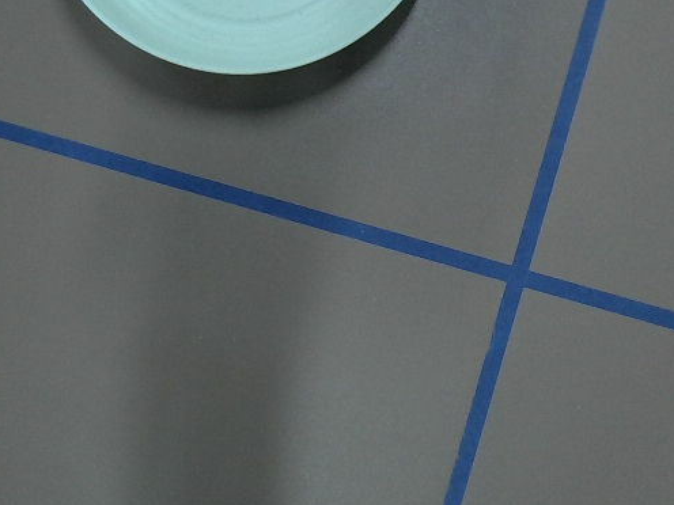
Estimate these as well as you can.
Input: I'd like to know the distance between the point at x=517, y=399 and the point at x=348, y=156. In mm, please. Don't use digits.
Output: One hundred seventy-three millimetres
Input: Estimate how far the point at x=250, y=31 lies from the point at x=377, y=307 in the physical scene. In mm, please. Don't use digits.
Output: One hundred seventy-five millimetres
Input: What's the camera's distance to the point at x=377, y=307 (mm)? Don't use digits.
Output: Three hundred sixty-nine millimetres
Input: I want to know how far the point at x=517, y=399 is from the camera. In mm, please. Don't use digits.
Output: Three hundred seventy-two millimetres
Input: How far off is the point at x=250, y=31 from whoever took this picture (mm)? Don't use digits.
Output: Three hundred fifty-three millimetres
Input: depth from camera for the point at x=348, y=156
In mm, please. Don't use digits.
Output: Three hundred sixty-seven millimetres
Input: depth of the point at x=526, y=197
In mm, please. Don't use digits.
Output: Three hundred sixty-nine millimetres
